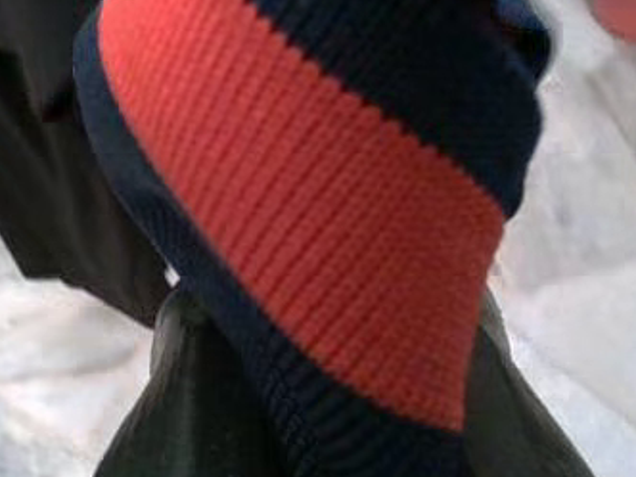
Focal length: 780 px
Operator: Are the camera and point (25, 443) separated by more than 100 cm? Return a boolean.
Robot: False
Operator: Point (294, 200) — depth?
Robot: 5.6 cm.
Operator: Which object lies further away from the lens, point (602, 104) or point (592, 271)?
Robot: Point (602, 104).
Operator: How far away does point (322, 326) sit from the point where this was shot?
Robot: 5.6 cm.
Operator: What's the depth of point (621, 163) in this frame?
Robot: 106.8 cm.
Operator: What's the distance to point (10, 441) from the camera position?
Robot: 83.4 cm.
